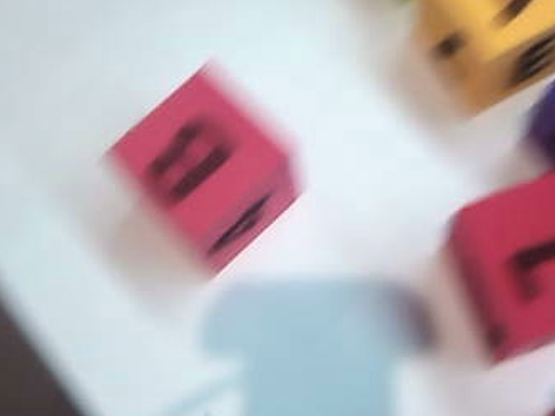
Input: Are the camera and point 386,199 separated by more than 20 cm?
Output: Yes
Input: Is point 498,49 further back in the scene than point 146,20?
Output: No
Input: What is the depth value of point 149,82? Roughly is fine.
Output: Approximately 35 cm
Input: Tell me the distance from the viewpoint to point 106,318. Roughly is fine.
Output: Approximately 32 cm
Input: How far into the scene is point 97,72, counting from the camera? Roughly is fine.
Output: Approximately 35 cm
Input: Check: point 356,122 nearer than 50 cm to camera?
Output: Yes
Input: How much is the distance from point 146,20 to point 149,82? Roughly is fine.
Output: Approximately 3 cm
